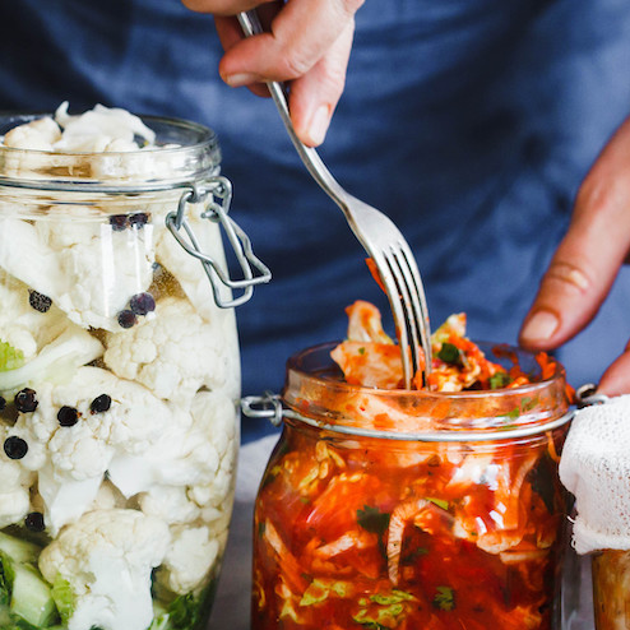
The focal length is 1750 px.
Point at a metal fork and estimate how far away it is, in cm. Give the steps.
Pixel: (373, 241)
Opposite edges: (242, 12), (429, 369)
Size in the image = sqrt((429 - 242)^2 + (369 - 12)^2) = 403 px
Real size: about 14.8 cm
Depth = focal length * real size / size in the image = 1750 * 14.8 / 403 = 64.3 cm
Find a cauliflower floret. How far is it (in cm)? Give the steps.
Pixel: (86, 438)
Opposite edges: (38, 491), (137, 384)
Size in the image = sqrt((137 - 38)^2 + (491 - 384)^2) = 146 px
Real size: about 4.9 cm
Depth = focal length * real size / size in the image = 1750 * 4.9 / 146 = 58.7 cm
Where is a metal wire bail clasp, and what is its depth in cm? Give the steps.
Pixel: (234, 239)
Opposite edges: (191, 184), (246, 301)
Size in the image = sqrt((246 - 191)^2 + (301 - 184)^2) = 129 px
Real size: about 4.6 cm
Depth = focal length * real size / size in the image = 1750 * 4.6 / 129 = 62.4 cm
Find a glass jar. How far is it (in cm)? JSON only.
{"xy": [412, 560], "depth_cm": 59.7}
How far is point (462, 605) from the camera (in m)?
0.60
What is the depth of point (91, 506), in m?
0.60
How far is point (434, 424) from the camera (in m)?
0.60
